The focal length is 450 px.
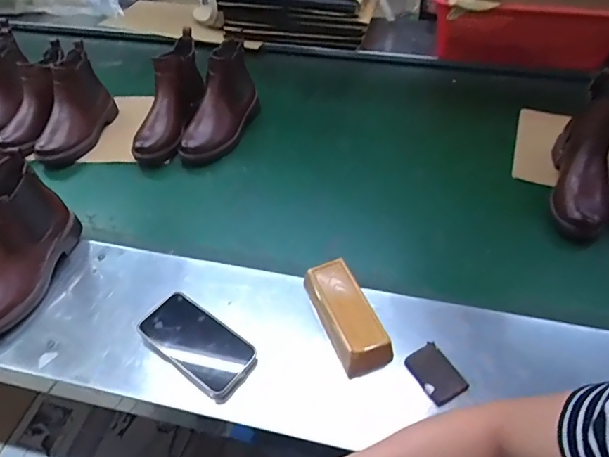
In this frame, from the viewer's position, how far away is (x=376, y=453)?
1.413ft

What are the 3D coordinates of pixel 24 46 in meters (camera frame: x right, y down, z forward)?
(-0.683, -0.443, 1.101)

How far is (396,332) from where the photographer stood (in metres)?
0.639

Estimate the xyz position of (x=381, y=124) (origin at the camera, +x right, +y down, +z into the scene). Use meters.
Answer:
(0.196, -0.266, 1.152)

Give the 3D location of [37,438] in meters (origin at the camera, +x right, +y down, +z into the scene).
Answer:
(-0.744, 0.585, 1.259)

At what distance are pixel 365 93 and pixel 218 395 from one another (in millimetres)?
820

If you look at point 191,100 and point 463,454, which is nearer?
point 463,454

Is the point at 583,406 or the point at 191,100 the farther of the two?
the point at 191,100

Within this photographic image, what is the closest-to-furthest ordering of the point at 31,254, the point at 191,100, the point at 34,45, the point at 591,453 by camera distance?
the point at 591,453
the point at 31,254
the point at 191,100
the point at 34,45

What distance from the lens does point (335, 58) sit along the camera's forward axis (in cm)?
113.2

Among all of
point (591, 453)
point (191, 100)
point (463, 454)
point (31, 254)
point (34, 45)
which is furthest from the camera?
point (34, 45)

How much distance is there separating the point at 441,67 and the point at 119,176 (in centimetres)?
75.1

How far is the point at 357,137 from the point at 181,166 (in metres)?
0.394

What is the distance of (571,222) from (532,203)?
0.104 m

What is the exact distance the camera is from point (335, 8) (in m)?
1.084

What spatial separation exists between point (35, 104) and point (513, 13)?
98.8cm

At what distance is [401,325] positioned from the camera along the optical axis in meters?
0.633

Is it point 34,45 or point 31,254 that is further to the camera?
point 34,45

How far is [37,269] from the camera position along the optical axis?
68.0cm

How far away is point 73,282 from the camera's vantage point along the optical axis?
0.759 m

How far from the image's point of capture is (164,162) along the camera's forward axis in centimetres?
91.6

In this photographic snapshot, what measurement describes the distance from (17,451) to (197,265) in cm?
97.8

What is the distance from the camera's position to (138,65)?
125.2cm
